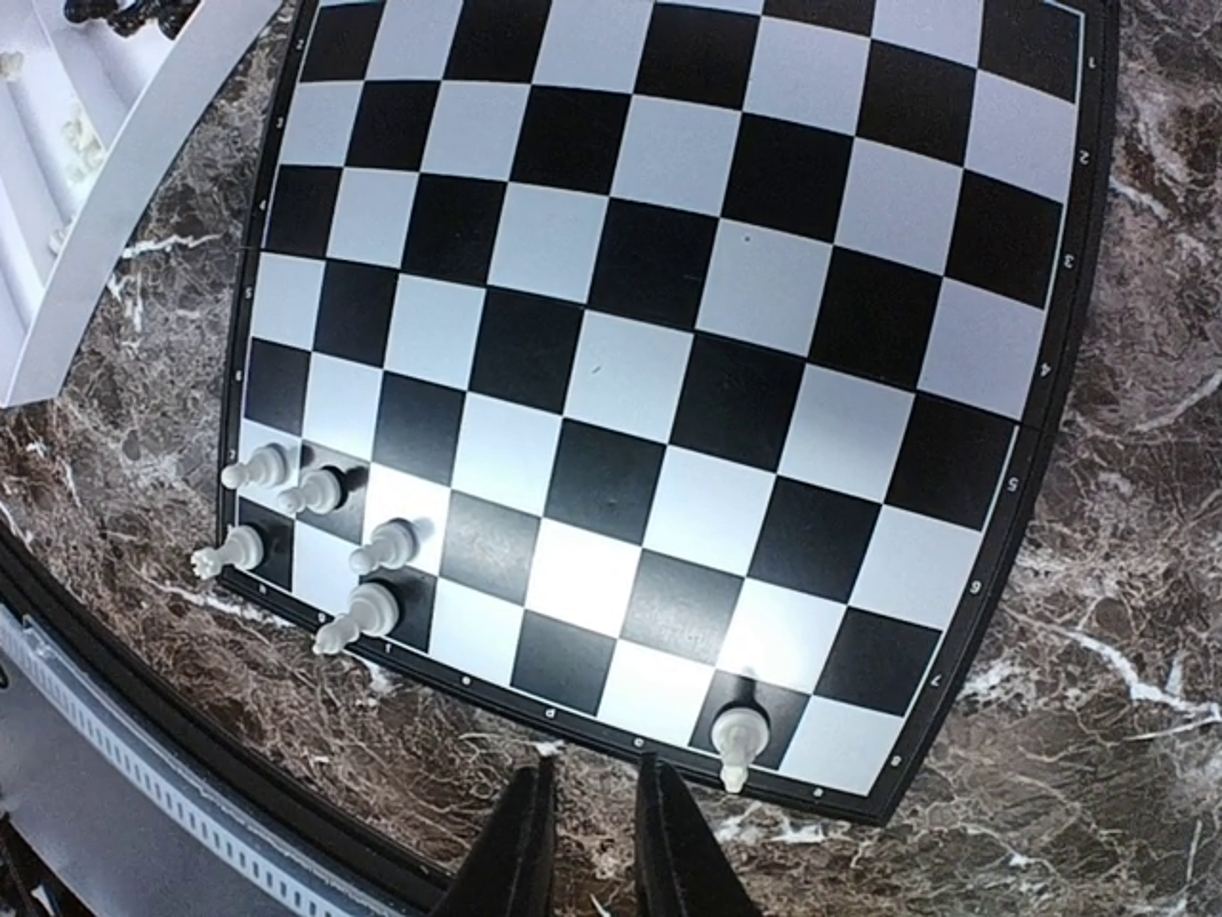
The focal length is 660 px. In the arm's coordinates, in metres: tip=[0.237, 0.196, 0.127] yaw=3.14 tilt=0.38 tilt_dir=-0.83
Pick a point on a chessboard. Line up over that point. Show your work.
Chessboard: at (669, 344)
Spot straight below the gripper: (685, 580)
Error right in the picture ~ -0.005 m
Error up in the picture ~ 0.068 m
Picture right, in the arm's axes = (cos(yaw), sin(yaw)) = (cos(3.14), sin(3.14)) = (-1.000, 0.002)
Picture up, in the arm's axes = (-sin(yaw), cos(yaw)) = (-0.002, -1.000)
Move = error right * picture right + error up * picture up = -0.005 * (-1.000, 0.002) + 0.068 * (-0.002, -1.000) = (0.005, -0.068) m
New position = tip + move = (0.237, 0.196) + (0.005, -0.068) = (0.242, 0.128) m
Distance to move = sqrt(0.005**2 + (-0.068)**2) = 0.068 m
Lined up before the move (within 0.02 m)? 0.068 >= 0.02, so no
